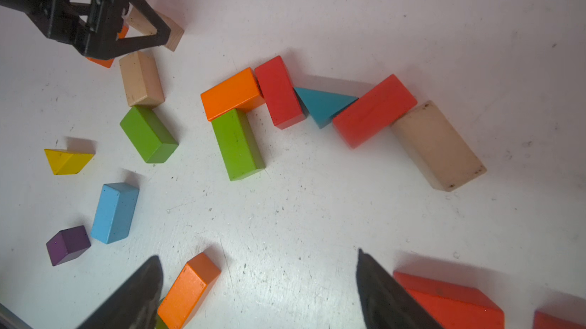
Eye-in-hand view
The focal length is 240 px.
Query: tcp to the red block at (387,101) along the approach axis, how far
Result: Around 12.1 centimetres forward.
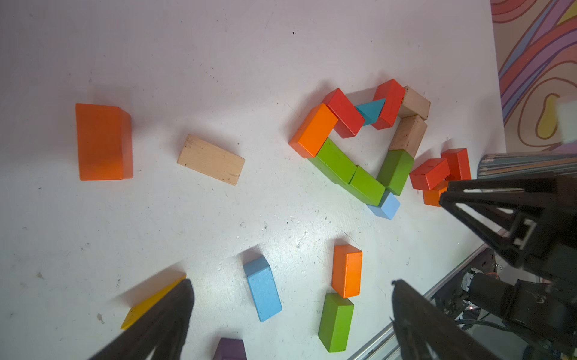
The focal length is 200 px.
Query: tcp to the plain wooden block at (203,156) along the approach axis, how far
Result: Around 12.5 centimetres forward.
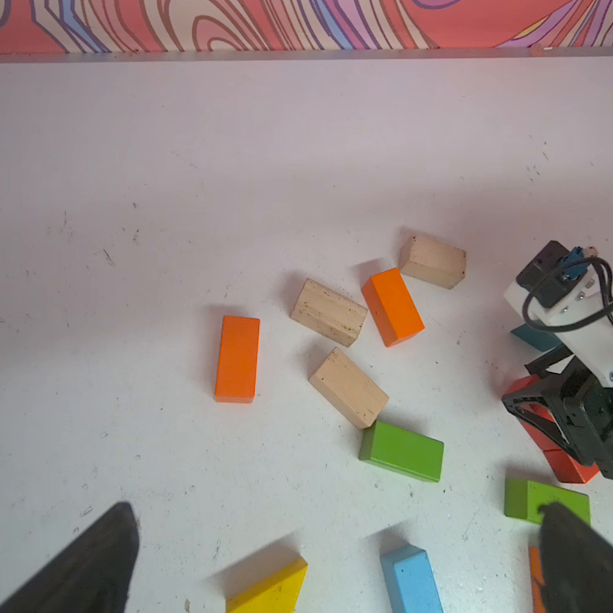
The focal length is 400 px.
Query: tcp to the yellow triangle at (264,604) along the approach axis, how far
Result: Around 8.8 centimetres forward.
